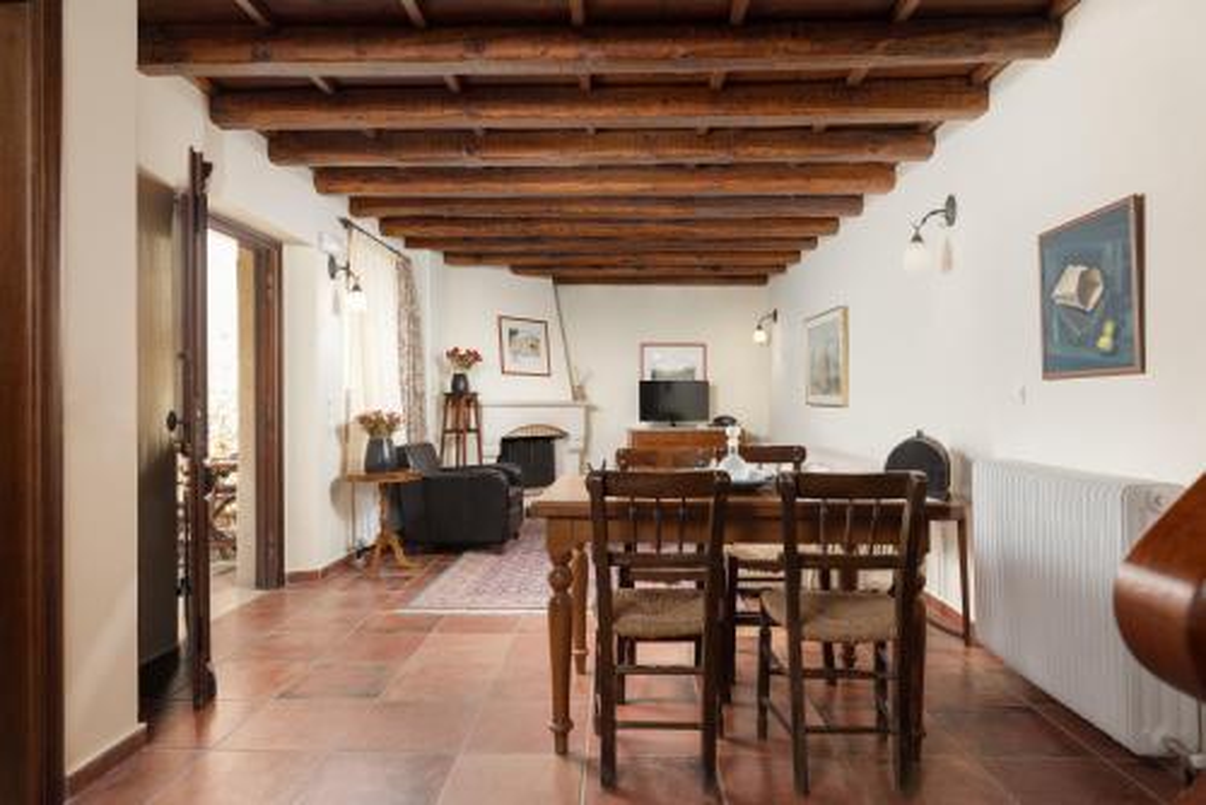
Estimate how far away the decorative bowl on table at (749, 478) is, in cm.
265.1
